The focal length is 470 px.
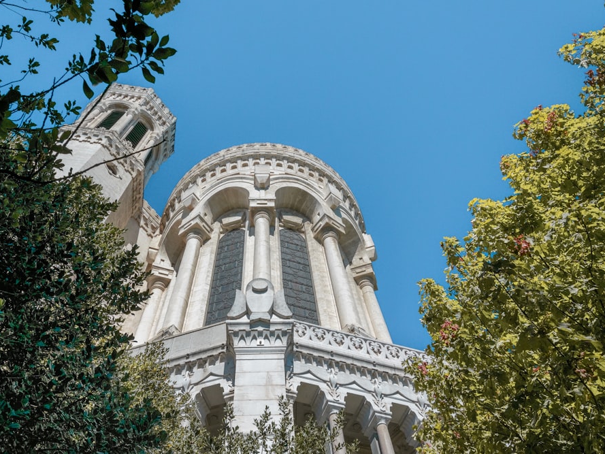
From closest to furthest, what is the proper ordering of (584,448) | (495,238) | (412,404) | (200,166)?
1. (584,448)
2. (495,238)
3. (412,404)
4. (200,166)

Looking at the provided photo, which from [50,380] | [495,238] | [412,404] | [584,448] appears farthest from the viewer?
[412,404]

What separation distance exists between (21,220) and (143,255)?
87.2ft

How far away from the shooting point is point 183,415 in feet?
36.2

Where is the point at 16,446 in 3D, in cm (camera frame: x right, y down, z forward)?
(-328, 252, 530)

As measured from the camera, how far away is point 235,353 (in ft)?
40.5

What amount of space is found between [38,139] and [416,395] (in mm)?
13109

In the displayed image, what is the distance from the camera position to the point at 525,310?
241 inches

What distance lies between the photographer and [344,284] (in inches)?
867

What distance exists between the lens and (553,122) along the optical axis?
8952 mm

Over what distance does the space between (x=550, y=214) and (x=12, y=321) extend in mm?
6986

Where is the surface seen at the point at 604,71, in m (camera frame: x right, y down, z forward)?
(5.27, -2.71, 8.35)

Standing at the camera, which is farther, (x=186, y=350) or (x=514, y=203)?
(x=186, y=350)

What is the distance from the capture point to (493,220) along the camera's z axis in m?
7.79

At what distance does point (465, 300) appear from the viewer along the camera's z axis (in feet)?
25.6

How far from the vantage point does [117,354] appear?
6.49m

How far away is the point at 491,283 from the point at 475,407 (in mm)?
1797

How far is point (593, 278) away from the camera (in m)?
5.50

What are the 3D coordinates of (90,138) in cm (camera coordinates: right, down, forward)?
(-1232, -513, 2691)

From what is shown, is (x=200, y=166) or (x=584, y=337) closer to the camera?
(x=584, y=337)

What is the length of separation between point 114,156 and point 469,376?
2554 cm

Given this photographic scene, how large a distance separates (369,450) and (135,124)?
3162 cm

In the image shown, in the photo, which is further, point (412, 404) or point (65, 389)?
point (412, 404)
